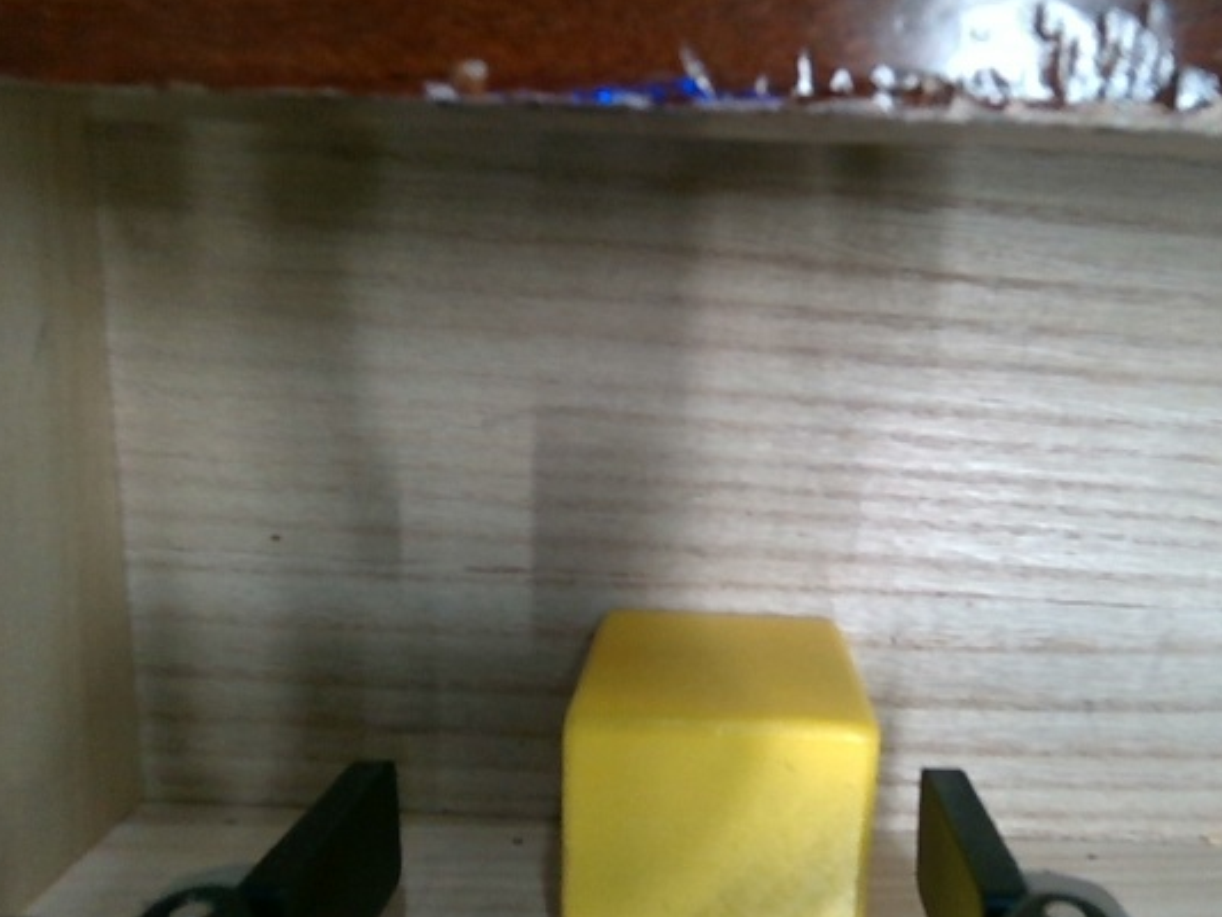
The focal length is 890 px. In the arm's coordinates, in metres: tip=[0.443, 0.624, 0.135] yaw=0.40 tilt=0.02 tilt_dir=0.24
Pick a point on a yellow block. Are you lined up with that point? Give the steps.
Yellow block: pixel (723, 732)
Spot straight below the gripper: (667, 789)
Offset right in the picture ≈ 0.010 m
Offset up in the picture ≈ 0.022 m
Picture right, in the arm's axes = (cos(yaw), sin(yaw)) = (cos(0.40), sin(0.40)) = (0.921, 0.389)
Picture up, in the arm's axes = (-sin(yaw), cos(yaw)) = (-0.389, 0.921)
Move = offset right · picture right + offset up · picture up = 0.010 · (0.921, 0.389) + 0.022 · (-0.389, 0.921) = (0.001, 0.024) m
Goal = tip + move = (0.443, 0.624) + (0.001, 0.024) = (0.444, 0.648) m
Distance to move = √(0.001² + 0.024²) = 0.024 m
Lined up (within 0.02 m)? 0.024 ≥ 0.02, so no
